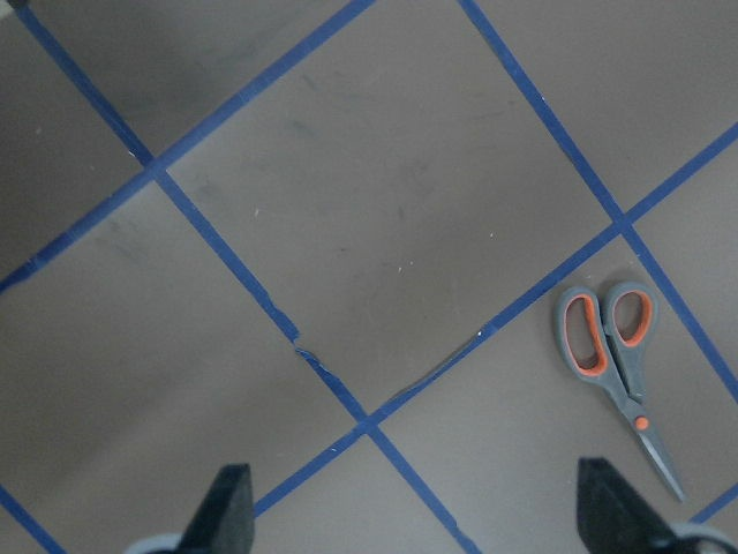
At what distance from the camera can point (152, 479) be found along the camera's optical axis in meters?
0.392

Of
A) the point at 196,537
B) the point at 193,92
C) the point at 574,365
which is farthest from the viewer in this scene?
the point at 574,365

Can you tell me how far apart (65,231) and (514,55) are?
1.092 ft

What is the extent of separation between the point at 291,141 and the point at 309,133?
1.4 cm

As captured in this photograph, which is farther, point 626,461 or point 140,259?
point 626,461

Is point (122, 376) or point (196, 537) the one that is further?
point (122, 376)

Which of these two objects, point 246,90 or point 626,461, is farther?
point 626,461

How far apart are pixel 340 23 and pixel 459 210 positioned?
5.94 inches

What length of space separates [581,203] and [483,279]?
0.090 m

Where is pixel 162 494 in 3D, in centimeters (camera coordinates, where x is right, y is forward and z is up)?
(-15.4, 39.4, -15.9)

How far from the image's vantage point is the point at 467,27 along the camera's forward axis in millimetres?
367

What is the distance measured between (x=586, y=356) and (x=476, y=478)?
125mm

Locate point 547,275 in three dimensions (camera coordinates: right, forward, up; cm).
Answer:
(12.9, 39.3, 0.3)

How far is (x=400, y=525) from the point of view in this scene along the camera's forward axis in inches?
16.14

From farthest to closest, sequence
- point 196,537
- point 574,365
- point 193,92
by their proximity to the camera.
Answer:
point 574,365 > point 193,92 > point 196,537

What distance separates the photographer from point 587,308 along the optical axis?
0.390 meters

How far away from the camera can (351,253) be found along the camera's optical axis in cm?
38.1

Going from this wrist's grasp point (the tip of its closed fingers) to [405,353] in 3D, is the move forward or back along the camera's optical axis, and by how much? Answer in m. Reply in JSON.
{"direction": "forward", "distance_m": 0.233}

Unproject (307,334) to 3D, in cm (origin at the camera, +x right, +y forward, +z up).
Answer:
(-4.6, 38.7, -4.0)

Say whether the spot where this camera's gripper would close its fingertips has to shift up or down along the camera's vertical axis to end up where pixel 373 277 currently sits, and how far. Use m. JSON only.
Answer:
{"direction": "up", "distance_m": 0.059}

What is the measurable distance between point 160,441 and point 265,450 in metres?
0.076

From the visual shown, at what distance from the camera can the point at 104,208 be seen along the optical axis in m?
0.366

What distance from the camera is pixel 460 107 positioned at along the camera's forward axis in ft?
1.226

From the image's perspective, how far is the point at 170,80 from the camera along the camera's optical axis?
35.9 centimetres

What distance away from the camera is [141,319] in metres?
0.377

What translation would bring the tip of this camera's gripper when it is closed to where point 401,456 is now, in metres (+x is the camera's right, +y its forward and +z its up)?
(0.011, 0.243, -0.076)

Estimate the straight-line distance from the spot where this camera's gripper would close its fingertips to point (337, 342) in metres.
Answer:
0.231
